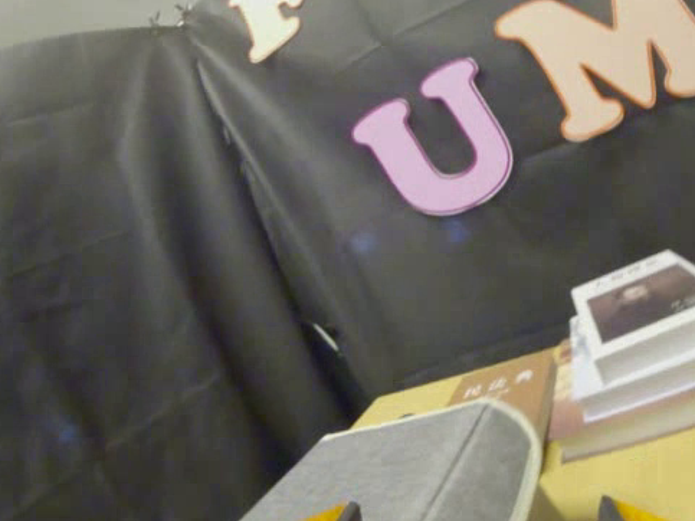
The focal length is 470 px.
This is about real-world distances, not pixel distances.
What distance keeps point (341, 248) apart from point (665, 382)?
84.7 centimetres

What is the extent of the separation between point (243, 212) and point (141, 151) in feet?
1.057

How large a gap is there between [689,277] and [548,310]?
42.4 cm

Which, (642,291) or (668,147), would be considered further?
(668,147)

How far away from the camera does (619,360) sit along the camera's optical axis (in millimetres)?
397

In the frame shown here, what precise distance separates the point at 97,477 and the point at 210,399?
316 millimetres

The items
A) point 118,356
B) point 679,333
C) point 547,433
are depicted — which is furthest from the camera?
point 118,356

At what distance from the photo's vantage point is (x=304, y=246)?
1.141m

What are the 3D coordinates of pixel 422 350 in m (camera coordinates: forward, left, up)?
(1.086, -0.173, -0.243)

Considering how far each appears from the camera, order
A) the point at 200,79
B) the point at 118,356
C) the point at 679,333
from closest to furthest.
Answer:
the point at 679,333 → the point at 118,356 → the point at 200,79

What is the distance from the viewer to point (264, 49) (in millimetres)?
1113

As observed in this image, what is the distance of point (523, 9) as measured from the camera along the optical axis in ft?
2.454

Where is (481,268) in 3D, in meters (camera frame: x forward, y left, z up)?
(0.947, -0.274, -0.016)

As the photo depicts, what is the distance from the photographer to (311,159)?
1111 millimetres

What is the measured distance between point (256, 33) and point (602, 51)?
85.2 centimetres

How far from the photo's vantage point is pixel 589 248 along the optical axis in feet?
2.642

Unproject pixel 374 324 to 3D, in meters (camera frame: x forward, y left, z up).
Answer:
(1.136, -0.064, -0.176)

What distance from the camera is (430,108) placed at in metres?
0.920

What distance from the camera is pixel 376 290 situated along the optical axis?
43.84 inches

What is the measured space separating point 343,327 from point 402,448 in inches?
32.33

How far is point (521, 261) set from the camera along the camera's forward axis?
0.893m

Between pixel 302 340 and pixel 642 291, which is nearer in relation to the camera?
pixel 642 291

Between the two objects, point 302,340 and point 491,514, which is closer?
point 491,514
